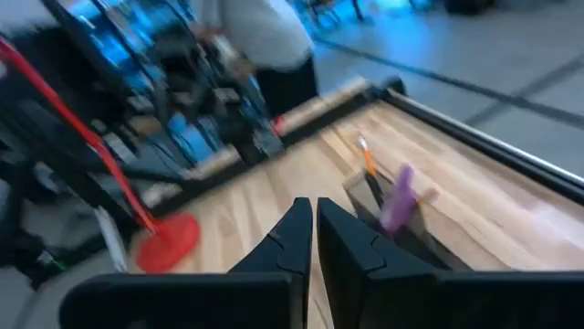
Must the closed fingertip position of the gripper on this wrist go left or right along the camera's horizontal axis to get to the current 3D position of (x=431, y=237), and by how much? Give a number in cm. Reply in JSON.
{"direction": "right", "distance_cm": 18.3}

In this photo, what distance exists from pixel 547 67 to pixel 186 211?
2.372m

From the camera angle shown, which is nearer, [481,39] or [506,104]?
[506,104]

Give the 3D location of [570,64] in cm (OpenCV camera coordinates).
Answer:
(174.8, -62.5, 184.4)

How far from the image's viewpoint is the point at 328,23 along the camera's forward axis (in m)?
4.626

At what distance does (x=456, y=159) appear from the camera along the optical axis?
0.516 meters

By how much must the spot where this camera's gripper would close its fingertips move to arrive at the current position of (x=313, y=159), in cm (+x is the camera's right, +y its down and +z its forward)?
(4.1, -3.1, 57.6)

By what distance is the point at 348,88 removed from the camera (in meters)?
0.887

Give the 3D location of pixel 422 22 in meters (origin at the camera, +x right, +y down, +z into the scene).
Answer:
(1.508, -1.621, 3.371)

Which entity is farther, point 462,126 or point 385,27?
point 385,27

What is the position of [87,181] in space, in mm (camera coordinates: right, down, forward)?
(-447, 37, 649)

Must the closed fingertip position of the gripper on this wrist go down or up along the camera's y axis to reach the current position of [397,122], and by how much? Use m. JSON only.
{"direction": "up", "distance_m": 0.114}

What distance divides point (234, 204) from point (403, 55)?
2.807m

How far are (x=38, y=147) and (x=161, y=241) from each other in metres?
0.306

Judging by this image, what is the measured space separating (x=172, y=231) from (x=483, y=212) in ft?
1.914

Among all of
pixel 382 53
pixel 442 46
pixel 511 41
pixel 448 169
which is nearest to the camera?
pixel 448 169

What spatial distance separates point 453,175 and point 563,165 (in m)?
1.285

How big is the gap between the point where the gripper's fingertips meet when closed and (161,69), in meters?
0.422

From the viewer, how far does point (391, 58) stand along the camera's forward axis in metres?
2.976

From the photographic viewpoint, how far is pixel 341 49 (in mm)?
3761

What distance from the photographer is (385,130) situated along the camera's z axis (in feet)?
2.174

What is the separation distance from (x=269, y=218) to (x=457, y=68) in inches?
93.84

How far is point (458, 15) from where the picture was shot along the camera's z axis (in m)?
3.095

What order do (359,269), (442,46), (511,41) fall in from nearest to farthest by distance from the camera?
(359,269) → (511,41) → (442,46)

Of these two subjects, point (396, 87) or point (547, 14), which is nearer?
point (396, 87)

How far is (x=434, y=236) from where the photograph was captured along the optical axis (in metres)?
0.425

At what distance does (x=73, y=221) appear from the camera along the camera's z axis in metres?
2.814
